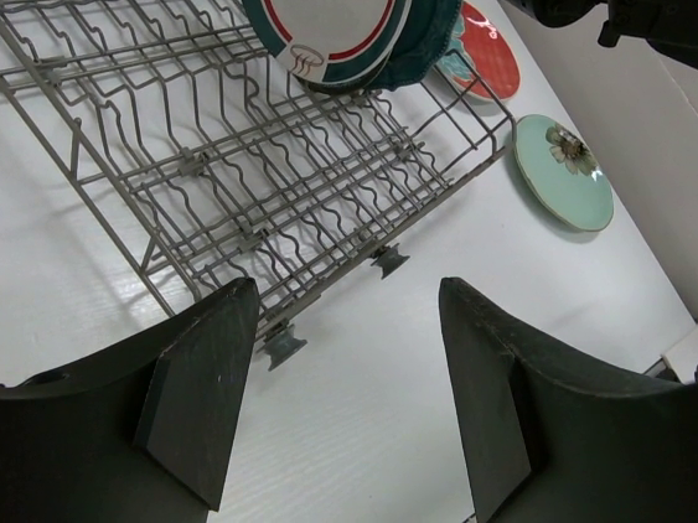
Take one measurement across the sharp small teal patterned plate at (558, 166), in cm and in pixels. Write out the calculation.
True size ~ 19.8 cm
Opposite edges: (525, 116), (600, 230)
Size in pixels = sqrt((600 - 525)**2 + (230 - 116)**2) = 136 px
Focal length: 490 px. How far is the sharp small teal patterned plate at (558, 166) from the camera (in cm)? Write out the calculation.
Distance from the camera = focal length * true size / size in pixels = 490 * 19.8 / 136 = 71.3 cm
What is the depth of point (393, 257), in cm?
38.0
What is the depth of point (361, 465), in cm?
38.3
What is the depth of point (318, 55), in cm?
45.9
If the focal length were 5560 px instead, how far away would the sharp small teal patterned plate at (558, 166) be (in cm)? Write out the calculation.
Distance from the camera = focal length * true size / size in pixels = 5560 * 19.8 / 136 = 809.5 cm
